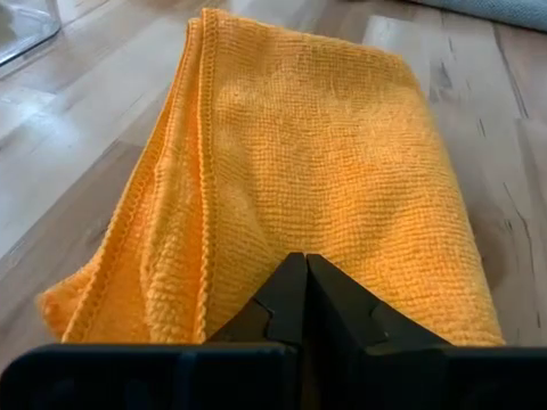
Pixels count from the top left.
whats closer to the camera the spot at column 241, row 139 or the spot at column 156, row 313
spot at column 156, row 313
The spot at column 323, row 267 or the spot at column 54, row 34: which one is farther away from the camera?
spot at column 54, row 34
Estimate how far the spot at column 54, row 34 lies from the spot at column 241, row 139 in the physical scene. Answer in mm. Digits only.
169
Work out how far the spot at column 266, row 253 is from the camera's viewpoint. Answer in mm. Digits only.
112
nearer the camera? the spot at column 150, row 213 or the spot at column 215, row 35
spot at column 150, row 213
